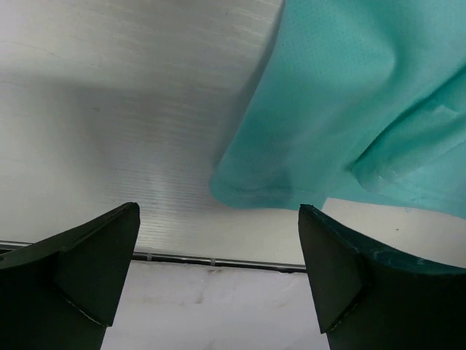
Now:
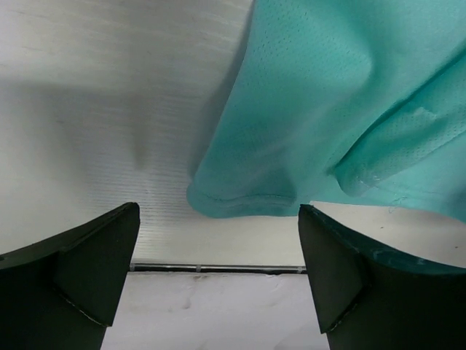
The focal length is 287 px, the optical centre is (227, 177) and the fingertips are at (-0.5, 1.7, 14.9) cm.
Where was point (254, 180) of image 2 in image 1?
[275, 173]
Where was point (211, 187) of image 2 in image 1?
[233, 178]
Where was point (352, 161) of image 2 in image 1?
[371, 157]
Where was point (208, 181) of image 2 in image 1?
[231, 172]
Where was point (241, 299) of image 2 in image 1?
[253, 296]
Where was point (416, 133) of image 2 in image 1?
[436, 130]
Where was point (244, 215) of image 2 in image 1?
[264, 207]
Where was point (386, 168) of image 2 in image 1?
[406, 164]
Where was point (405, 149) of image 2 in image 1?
[424, 146]
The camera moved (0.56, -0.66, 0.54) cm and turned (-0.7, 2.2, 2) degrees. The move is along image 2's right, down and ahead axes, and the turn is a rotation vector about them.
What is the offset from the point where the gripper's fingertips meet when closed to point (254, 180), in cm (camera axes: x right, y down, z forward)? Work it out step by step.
Same point in image 1: (275, 173)
Lens distortion: small
Corrected for the turn = (275, 173) rotated by (0.7, -2.2, -2) degrees = (264, 168)
Disparity in y = 168 − 180 = -12 px
Pixels from centre = 168 − 177 = -9 px
Depth = (focal length × move down − pixels from centre × move ahead) ÷ disparity = (287 × (-0.66) − (-9) × 0.54) ÷ (-12) = (-189.42 − (-4.86)) ÷ (-12) = -184.56 ÷ (-12) = 15.4 cm
Right of the camera = (x − centre x) × depth ÷ focal length = (254 − 227) × 15.4 ÷ 287 = 1.4 cm
Down from the camera = (y − centre y) × depth ÷ focal length = (180 − 177) × 15.4 ÷ 287 = 0.2 cm
Offset = (right, down, depth) − fingertips = (1.4, 0.2, 15.4) − (-0.5, 1.7, 14.9) = (1.9, -1.5, 0.5) cm
Between the fingers? maybe
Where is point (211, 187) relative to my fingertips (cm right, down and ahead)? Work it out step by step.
Same point in image 1: (233, 178)
Lens distortion: small
Corrected for the turn = (233, 178) rotated by (0.7, -2.2, -2) degrees = (222, 174)
Disparity in y = 174 − 187 = -13 px
Pixels from centre = 174 − 177 = -3 px
Depth = (focal length × move down − pixels from centre × move ahead) ÷ disparity = (287 × (-0.66) − (-3) × 0.54) ÷ (-13) = (-189.42 − (-1.62)) ÷ (-13) = -187.8 ÷ (-13) = 14.4 cm
Right of the camera = (x − centre x) × depth ÷ focal length = (211 − 227) × 14.4 ÷ 287 = -0.8 cm
Down from the camera = (y − centre y) × depth ÷ focal length = (187 − 177) × 14.4 ÷ 287 = 0.5 cm
Offset = (right, down, depth) − fingertips = (-0.8, 0.5, 14.4) − (-0.5, 1.7, 14.9) = (-0.3, -1.2, -0.5) cm
Between the fingers? maybe
